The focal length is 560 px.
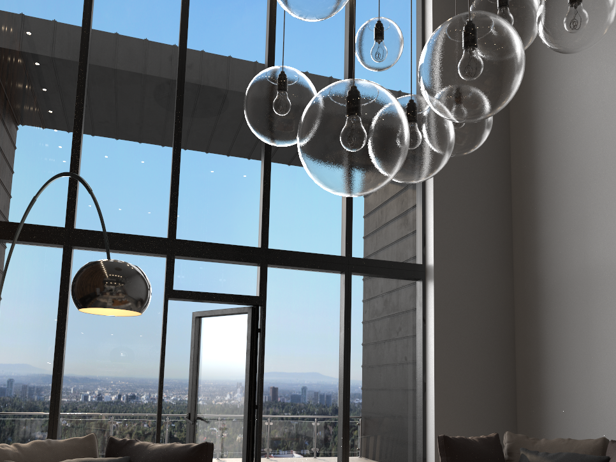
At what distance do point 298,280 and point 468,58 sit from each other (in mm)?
4288

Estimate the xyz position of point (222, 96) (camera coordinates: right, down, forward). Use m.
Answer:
(-0.84, -1.29, 5.70)

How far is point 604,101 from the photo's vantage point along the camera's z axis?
514 centimetres

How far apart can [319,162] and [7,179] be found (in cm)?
454

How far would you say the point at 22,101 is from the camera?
5.10 metres

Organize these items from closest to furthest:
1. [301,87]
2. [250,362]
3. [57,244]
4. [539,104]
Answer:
1. [301,87]
2. [57,244]
3. [250,362]
4. [539,104]

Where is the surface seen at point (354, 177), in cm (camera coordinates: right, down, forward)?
(9, -11, 115)

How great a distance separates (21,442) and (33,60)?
10.9 ft

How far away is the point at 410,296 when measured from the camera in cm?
578

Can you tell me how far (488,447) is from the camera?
4.17m

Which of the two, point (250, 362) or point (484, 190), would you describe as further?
point (484, 190)

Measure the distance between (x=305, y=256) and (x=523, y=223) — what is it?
2.34 m

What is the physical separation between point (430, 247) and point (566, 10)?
4.41 metres

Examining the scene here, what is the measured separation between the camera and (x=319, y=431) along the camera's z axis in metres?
5.11

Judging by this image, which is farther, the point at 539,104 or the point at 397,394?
the point at 539,104

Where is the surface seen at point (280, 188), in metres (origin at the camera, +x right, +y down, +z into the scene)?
(-0.27, -0.41, 5.64)

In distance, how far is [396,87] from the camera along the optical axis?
20.9 feet

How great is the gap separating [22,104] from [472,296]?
4.57 metres

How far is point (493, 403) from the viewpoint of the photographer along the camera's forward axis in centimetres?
546

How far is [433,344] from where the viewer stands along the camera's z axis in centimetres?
544

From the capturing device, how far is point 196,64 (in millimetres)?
5707

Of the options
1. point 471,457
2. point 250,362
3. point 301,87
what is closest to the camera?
point 301,87

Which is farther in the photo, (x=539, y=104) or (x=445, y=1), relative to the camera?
(x=445, y=1)
